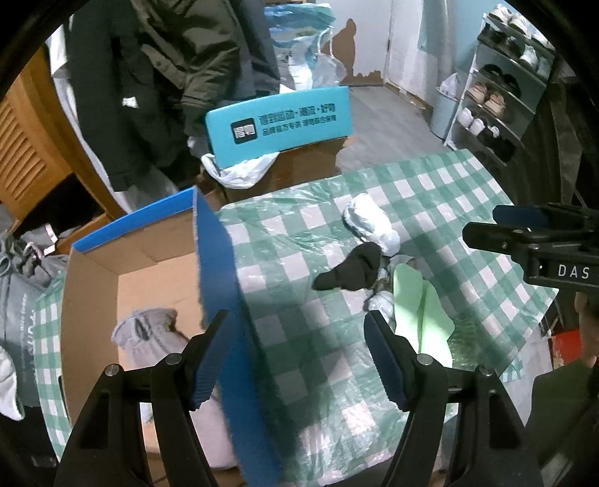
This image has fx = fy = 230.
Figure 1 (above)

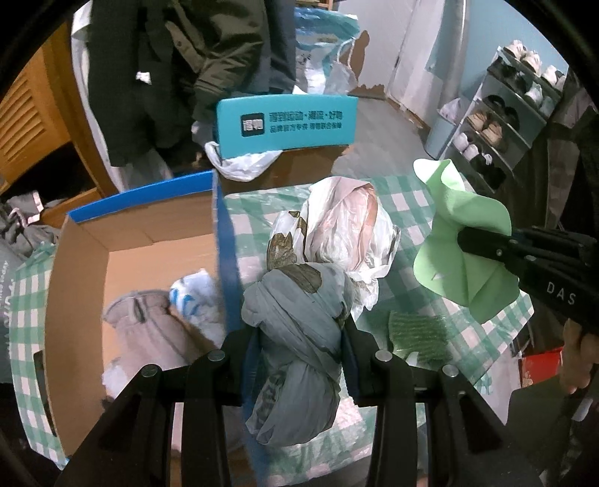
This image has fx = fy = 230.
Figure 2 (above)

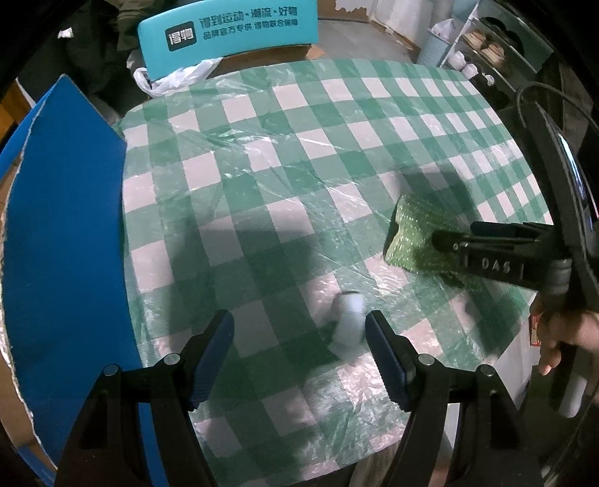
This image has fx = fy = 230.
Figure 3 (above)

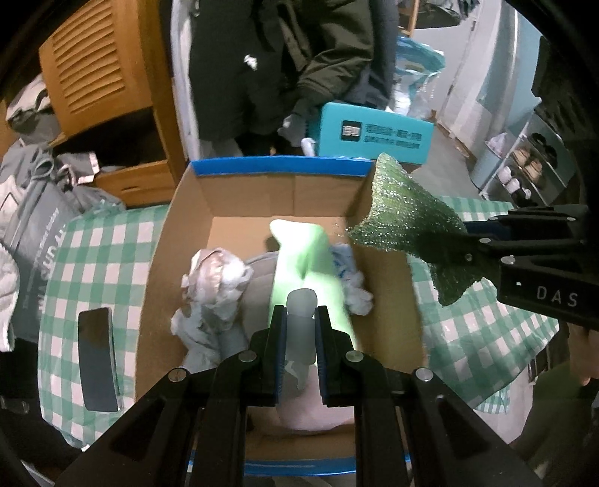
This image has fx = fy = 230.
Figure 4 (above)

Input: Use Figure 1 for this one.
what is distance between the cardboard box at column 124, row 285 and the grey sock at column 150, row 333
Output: Roughly 0.151 m in a straight line.
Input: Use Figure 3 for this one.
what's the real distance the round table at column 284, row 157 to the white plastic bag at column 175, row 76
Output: Approximately 0.316 m.
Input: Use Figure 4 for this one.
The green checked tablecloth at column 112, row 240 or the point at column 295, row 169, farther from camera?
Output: The green checked tablecloth at column 112, row 240 is deeper.
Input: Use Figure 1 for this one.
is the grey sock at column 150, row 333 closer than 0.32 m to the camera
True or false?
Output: true
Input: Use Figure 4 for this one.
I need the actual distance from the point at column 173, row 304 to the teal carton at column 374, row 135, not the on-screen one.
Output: They're about 0.546 m apart.
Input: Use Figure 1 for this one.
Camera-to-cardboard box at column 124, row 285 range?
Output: Depth: 0.289 m.
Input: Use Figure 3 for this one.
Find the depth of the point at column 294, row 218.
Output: It's 0.183 m away.
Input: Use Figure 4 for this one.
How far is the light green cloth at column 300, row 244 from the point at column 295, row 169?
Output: It's about 0.091 m.
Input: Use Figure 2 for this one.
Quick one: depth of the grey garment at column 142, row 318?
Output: Depth: 0.191 m.
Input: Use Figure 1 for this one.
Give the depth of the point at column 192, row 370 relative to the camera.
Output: 0.066 m from the camera.
